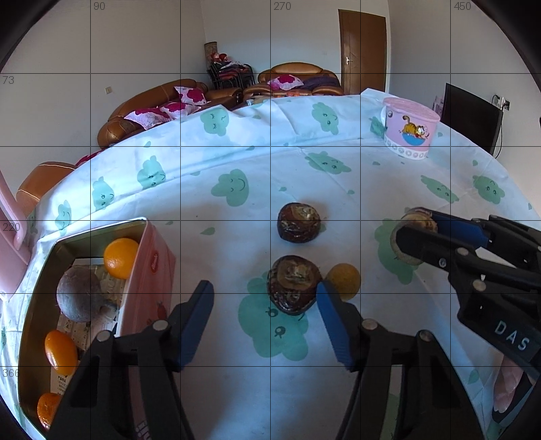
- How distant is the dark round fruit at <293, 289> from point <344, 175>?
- about 16.8 centimeters
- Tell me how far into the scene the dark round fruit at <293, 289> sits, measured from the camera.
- about 12.2 centimeters
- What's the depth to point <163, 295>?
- about 13.5 centimeters
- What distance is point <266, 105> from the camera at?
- about 29.2 centimeters
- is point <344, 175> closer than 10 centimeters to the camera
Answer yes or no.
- no
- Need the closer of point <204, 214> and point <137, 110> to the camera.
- point <204, 214>
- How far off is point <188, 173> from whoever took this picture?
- about 26.5 centimeters
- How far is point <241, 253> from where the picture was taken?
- about 16.8 centimeters
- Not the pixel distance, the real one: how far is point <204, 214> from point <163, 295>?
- about 9.7 centimeters
